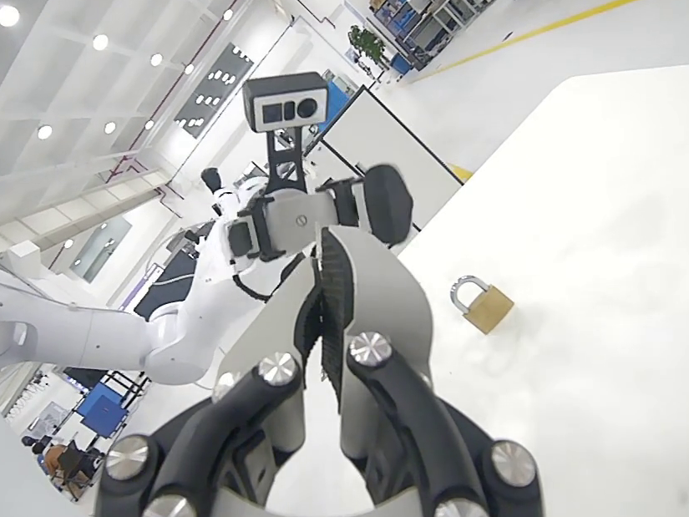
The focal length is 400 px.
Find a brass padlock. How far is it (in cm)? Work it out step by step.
Location: (482, 303)
Endpoints: (464, 317), (492, 285)
Span in pixels = sqrt((492 - 464)^2 + (317 - 285)^2) = 43 px
Real span: about 4.2 cm
Depth = focal length * real span / span in pixels = 400 * 4.2 / 43 = 39.1 cm
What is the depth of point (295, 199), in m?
0.315
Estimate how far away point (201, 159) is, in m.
5.761
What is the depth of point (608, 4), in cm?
245.8
